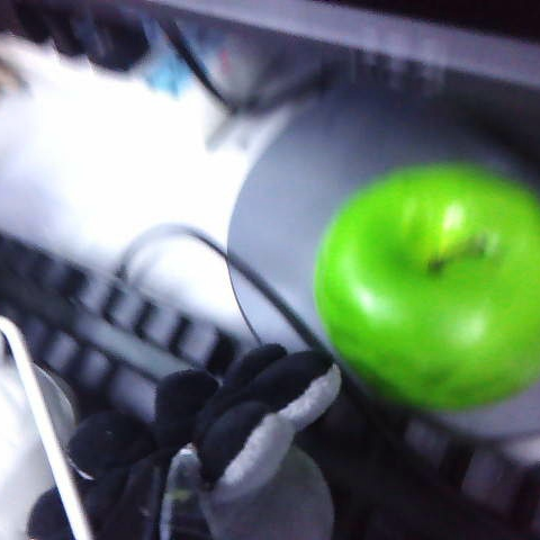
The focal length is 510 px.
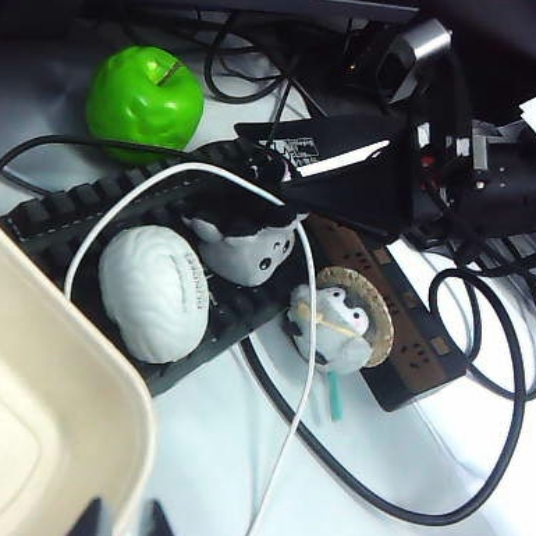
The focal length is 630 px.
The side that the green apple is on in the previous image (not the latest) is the right.
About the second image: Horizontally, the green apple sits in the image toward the left.
